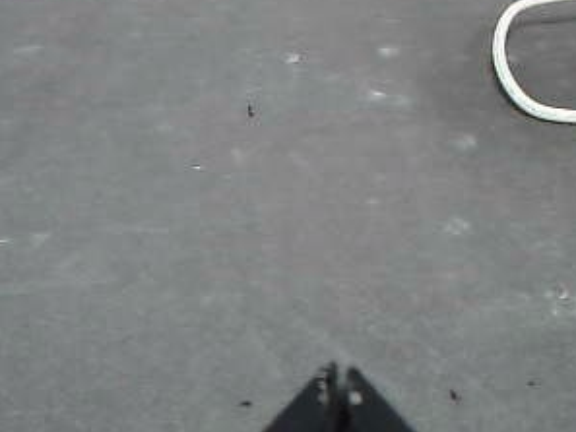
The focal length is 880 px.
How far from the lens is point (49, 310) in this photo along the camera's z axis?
0.362 metres

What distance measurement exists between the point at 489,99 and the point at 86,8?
0.340m

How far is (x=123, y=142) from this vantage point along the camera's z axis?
19.22 inches

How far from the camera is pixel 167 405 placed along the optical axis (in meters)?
0.311

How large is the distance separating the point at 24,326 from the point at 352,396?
0.262 metres

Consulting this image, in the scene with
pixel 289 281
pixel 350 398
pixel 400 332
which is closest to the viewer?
pixel 350 398

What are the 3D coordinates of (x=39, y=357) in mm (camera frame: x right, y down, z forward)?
(-93, 53, 337)

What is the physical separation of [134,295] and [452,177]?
166 millimetres

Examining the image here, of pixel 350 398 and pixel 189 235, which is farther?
pixel 189 235

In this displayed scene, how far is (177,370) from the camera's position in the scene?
0.325 meters

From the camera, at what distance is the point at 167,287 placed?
1.212 ft

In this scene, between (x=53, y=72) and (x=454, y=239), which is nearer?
(x=454, y=239)

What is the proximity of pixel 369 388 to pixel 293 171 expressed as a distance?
32.7 centimetres

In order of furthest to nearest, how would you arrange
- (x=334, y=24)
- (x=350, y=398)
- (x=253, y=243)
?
(x=334, y=24) → (x=253, y=243) → (x=350, y=398)

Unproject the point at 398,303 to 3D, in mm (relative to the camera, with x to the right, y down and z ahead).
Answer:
(44, 35, 349)

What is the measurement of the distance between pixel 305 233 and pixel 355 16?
0.291 meters

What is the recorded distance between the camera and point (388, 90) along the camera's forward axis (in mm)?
525

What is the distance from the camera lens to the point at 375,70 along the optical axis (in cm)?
55.3

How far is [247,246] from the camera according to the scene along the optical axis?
39.1 centimetres

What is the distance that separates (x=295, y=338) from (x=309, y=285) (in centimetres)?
3.3

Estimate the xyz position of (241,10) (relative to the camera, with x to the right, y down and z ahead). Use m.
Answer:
(-0.035, -0.154, 0.663)

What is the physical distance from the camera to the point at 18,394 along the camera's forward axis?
32.2cm

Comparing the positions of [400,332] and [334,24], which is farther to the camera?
[334,24]
